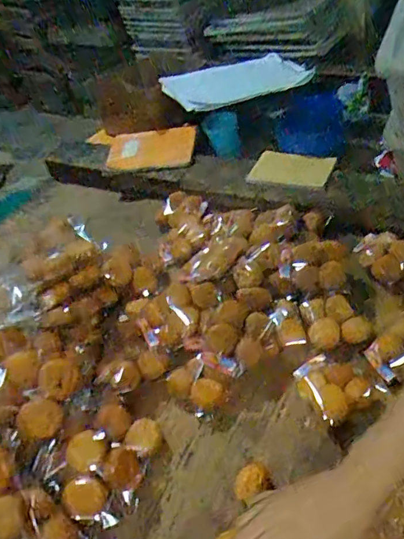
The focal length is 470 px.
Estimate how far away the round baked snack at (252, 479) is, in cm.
60.5
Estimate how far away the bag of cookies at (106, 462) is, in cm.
61.3
